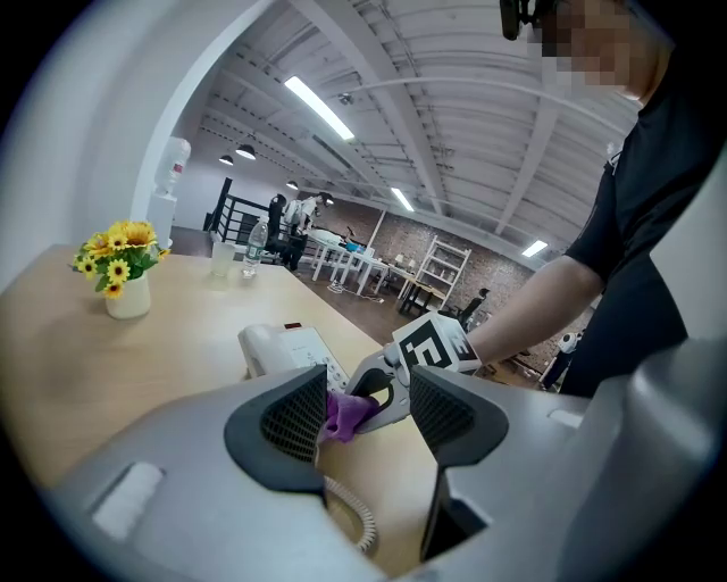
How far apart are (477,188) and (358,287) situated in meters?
3.421

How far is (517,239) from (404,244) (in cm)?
322.0

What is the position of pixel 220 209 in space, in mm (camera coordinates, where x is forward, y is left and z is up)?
(2915, 3173, 1712)

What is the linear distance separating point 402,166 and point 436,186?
0.868 m

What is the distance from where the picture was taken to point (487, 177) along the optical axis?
2.342 m

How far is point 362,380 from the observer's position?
237 millimetres

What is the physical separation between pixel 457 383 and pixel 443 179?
419.2 centimetres

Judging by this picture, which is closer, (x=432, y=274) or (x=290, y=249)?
(x=290, y=249)

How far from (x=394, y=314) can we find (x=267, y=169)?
19.072 ft

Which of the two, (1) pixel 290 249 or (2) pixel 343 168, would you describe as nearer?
(1) pixel 290 249

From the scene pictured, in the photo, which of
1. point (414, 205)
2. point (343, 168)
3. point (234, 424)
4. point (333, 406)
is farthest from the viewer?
point (414, 205)

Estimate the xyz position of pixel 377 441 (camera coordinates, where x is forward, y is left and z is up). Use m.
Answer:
(0.232, -0.021, -0.261)

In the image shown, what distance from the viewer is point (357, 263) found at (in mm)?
4959

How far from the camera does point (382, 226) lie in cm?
530.7

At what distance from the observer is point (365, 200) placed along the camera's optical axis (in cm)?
524.3

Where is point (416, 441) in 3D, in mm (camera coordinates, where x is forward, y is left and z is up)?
(252, -96, -291)

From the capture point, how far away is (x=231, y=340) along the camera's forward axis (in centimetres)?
29.5

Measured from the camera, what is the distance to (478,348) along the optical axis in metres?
0.214

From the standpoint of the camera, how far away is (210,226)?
3006 mm

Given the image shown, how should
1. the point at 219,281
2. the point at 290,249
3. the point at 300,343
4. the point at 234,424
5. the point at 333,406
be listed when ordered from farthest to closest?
the point at 290,249 → the point at 219,281 → the point at 300,343 → the point at 333,406 → the point at 234,424

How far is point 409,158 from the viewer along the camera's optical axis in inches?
112.57

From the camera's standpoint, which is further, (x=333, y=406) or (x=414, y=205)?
(x=414, y=205)

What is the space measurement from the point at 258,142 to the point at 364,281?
16.777 feet
